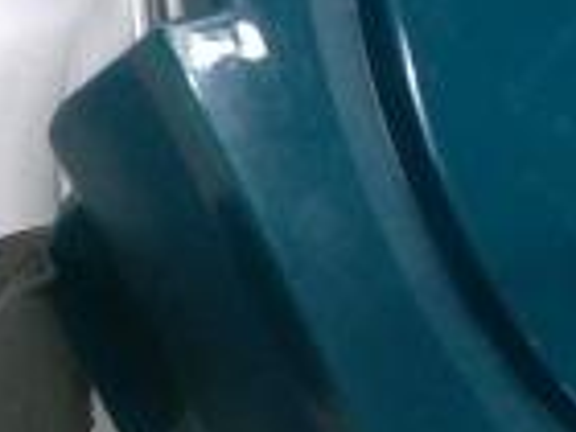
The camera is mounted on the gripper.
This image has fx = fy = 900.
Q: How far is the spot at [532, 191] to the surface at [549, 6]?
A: 25mm
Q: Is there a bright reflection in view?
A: Yes, near the top.
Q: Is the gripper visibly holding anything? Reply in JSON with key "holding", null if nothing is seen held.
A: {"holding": null}
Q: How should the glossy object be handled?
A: Grip it gently but firmly, as its smooth, shiny surface could slip or scratch.
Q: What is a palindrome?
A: A palindrome is a word or phrase that reads the same forwards and backwards.
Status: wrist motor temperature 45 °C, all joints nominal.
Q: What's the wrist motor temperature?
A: The wrist motor temperature is 45 °C.
